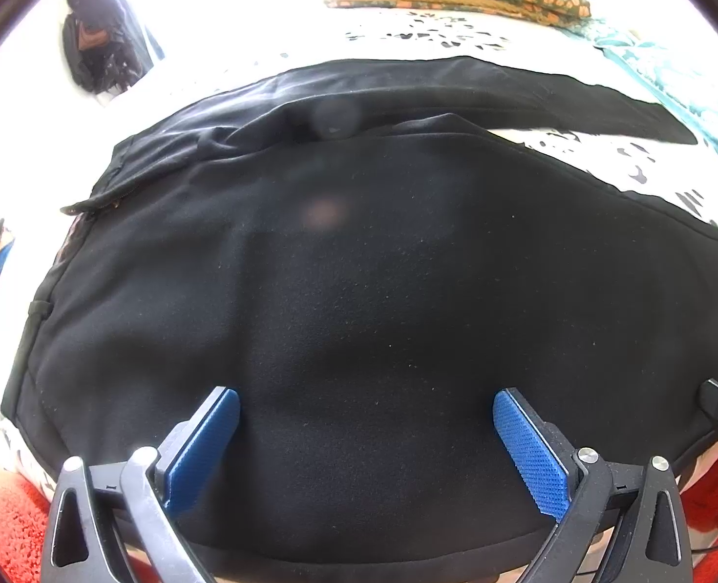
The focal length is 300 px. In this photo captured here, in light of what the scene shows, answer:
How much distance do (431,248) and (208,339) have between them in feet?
0.338

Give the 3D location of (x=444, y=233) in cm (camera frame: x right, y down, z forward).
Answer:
(3.8, -2.6, 12.9)

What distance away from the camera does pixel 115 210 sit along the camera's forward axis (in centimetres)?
16.3

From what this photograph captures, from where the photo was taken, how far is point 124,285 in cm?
13.3

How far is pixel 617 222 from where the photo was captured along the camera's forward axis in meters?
0.131

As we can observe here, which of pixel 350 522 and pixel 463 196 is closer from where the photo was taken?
pixel 350 522

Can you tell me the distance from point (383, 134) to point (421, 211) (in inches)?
2.45

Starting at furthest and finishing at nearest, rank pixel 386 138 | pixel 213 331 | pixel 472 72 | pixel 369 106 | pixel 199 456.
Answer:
pixel 472 72, pixel 369 106, pixel 386 138, pixel 213 331, pixel 199 456

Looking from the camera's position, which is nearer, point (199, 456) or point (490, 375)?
point (199, 456)

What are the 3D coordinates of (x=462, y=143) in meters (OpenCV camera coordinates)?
(0.055, -0.080, 0.142)

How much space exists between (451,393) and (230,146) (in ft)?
0.616

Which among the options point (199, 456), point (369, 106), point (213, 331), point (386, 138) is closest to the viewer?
point (199, 456)

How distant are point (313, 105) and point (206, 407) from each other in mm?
179

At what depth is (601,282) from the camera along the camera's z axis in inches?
4.54

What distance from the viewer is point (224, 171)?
0.159 metres

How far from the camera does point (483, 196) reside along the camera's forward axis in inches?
5.28

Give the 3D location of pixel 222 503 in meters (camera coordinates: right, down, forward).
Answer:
(-0.053, 0.080, 0.086)

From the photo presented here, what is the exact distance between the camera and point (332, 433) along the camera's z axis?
0.323ft

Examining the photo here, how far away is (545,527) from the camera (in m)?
0.074

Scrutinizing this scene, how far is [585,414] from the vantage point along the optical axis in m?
0.091

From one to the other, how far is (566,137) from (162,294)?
0.318 metres

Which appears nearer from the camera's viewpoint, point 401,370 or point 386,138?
point 401,370

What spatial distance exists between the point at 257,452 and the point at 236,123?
0.777 ft
